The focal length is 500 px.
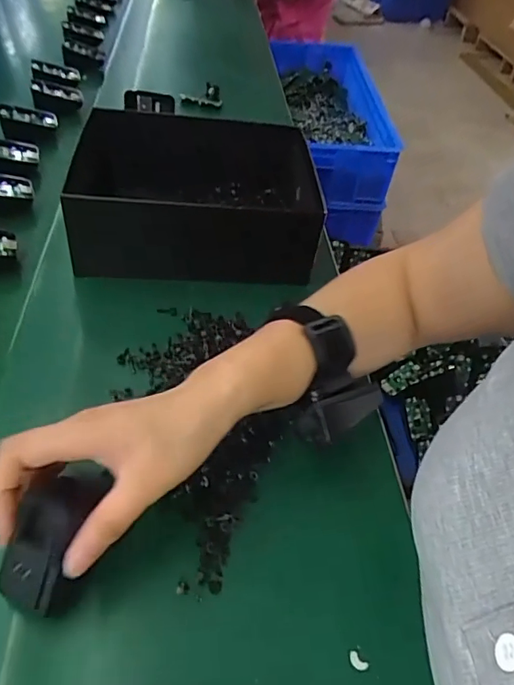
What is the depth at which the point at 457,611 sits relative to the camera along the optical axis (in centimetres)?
19.6

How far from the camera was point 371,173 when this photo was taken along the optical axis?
1014 millimetres

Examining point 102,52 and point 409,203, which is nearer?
point 102,52

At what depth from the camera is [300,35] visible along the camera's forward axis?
134.8 cm

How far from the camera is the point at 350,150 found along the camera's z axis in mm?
981

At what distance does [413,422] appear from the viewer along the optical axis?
673 mm

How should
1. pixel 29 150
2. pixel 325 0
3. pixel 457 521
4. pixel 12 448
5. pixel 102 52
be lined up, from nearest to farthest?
pixel 457 521 → pixel 12 448 → pixel 29 150 → pixel 102 52 → pixel 325 0

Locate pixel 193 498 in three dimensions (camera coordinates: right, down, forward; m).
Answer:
(-0.042, 0.105, 0.336)

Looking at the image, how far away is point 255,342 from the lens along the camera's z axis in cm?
33.7

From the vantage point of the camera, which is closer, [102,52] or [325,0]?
[102,52]

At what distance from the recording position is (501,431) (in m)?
0.212

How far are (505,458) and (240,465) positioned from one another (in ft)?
0.648

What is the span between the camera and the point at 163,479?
279mm

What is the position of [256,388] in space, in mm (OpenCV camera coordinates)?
(-1, 29, 310)

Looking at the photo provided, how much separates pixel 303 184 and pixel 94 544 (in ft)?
1.511

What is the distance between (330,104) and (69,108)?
78.9 centimetres

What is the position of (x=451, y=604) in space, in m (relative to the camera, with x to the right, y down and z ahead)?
(0.077, 0.104, 0.199)

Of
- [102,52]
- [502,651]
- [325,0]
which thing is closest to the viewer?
[502,651]

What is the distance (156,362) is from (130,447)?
148 millimetres

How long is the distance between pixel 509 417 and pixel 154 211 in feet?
1.064

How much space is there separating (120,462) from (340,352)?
0.159 m

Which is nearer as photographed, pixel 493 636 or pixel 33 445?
pixel 493 636

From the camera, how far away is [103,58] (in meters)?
0.795
